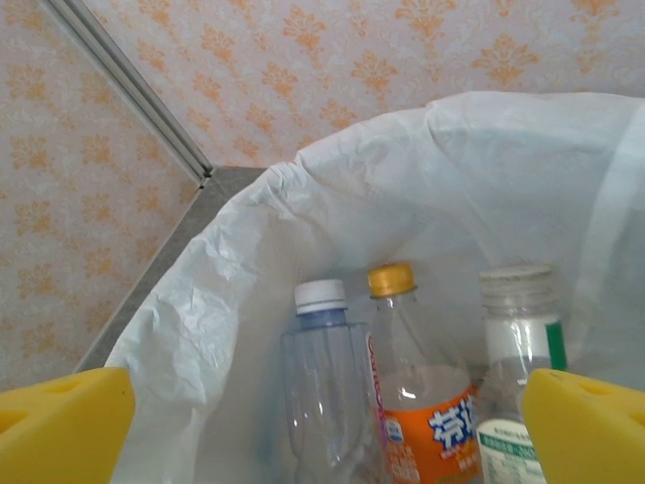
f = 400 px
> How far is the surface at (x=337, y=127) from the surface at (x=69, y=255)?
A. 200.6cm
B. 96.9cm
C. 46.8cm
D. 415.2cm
C
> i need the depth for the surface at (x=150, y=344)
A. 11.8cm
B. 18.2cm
B
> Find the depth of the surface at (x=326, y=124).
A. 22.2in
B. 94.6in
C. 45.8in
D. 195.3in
A
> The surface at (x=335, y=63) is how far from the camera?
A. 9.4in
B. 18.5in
B
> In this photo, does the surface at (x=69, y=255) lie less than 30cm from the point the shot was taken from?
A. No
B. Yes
A
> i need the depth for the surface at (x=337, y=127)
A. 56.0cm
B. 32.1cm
A
